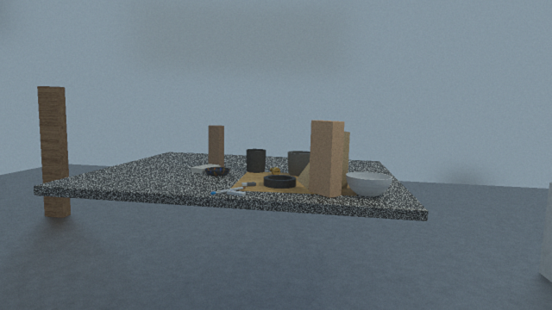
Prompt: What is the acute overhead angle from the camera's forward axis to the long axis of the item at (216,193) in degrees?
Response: 45 deg

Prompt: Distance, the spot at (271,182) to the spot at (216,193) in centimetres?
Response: 18.0 cm

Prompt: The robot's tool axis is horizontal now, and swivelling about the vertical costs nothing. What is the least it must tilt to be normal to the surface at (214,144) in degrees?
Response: 0 deg

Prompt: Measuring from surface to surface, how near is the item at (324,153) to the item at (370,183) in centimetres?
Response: 2.2 cm

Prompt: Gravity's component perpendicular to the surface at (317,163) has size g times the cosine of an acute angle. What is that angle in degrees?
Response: 90 deg

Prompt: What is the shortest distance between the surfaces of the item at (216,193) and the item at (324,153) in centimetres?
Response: 18.0 cm

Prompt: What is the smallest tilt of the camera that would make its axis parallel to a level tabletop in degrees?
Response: 7 deg

